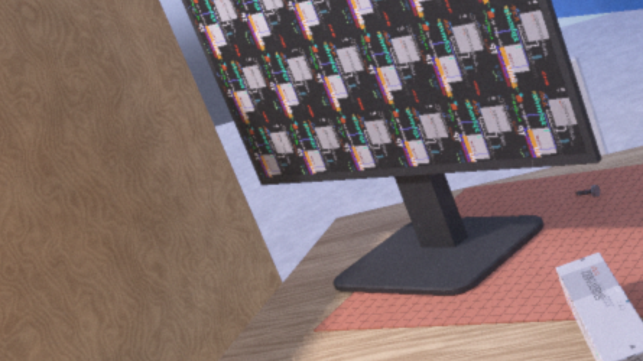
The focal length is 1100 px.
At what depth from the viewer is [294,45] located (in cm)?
125.8

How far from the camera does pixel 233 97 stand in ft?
4.54

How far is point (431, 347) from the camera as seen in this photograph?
1.05m

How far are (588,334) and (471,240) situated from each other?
380 millimetres

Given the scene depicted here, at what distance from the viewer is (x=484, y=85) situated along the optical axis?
108.3 cm

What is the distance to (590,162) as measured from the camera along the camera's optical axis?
3.391 ft

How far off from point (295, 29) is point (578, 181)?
387mm

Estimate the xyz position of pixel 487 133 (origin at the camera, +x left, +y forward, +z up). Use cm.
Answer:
(-16.9, 111.0, 4.8)

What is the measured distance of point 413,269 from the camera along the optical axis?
1.23 m

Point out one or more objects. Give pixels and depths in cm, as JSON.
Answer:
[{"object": "monitor", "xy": [390, 51], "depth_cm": 115.4}]

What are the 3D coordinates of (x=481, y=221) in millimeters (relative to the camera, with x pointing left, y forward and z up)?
(-189, 1284, -48)

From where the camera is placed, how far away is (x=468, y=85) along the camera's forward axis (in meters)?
1.10

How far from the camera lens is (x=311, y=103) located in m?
1.28
